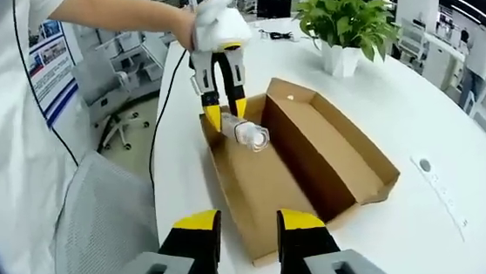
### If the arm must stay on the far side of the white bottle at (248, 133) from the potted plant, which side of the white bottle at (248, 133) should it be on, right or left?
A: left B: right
A: left

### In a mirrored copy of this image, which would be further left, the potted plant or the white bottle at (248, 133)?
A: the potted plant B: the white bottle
A: the potted plant

